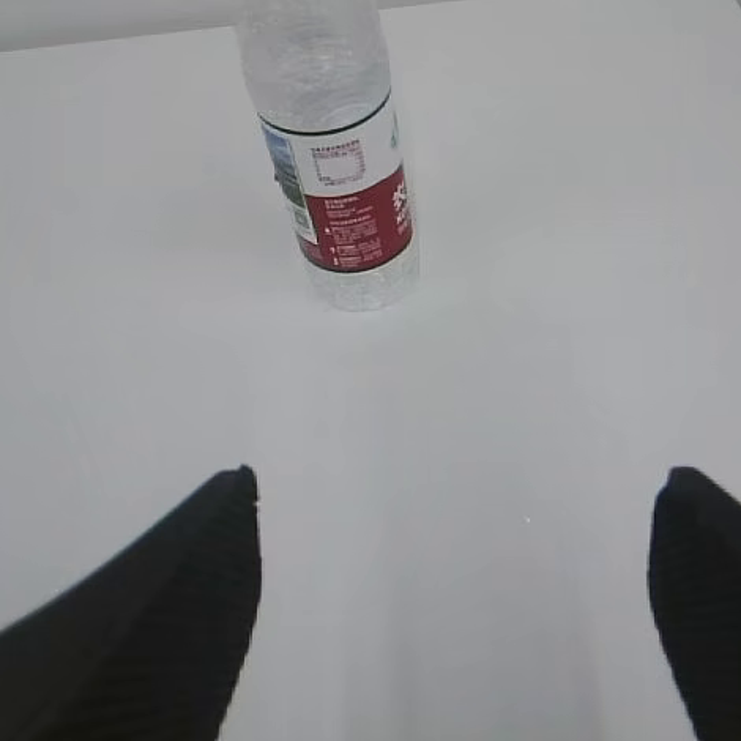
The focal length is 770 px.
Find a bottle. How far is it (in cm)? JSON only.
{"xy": [312, 40], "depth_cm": 31.3}
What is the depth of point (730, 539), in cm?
9.2
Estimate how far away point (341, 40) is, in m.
0.315
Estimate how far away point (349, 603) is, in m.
0.332
